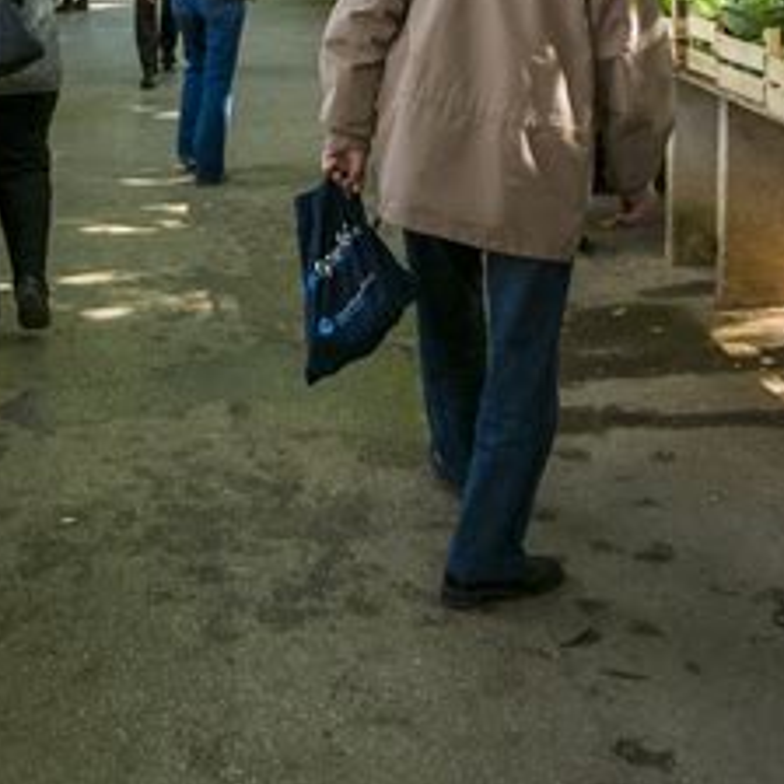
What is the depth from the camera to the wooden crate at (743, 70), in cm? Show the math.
Edges: (749, 41), (749, 103)
Physical size across the view ≈ 19.8 cm
Size in pixels = 103 − 41 = 62 px
Focal length ≈ 2130 px
Depth = focal length × physical size ÷ size in pixels = 2130 × 19.8 ÷ 62 = 680.2 cm
